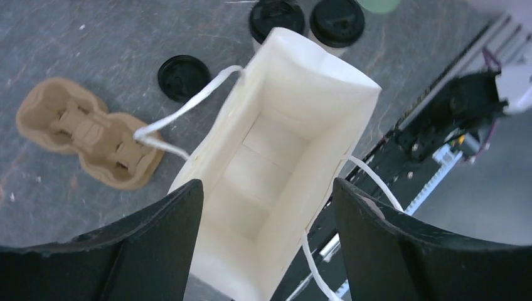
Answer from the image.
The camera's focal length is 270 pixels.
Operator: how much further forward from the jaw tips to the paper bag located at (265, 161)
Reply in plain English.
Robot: Along the tool axis, the paper bag located at (265, 161) sits beyond the tool tip by 22.1 centimetres.
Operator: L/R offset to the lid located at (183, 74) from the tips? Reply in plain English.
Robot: I need to move sideways to line up with the lid located at (183, 74), and the move is 15.6 centimetres left.
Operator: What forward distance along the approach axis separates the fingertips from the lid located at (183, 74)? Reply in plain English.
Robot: Looking down the gripper's axis, the fingertips are behind the lid located at (183, 74) by 34.5 centimetres.
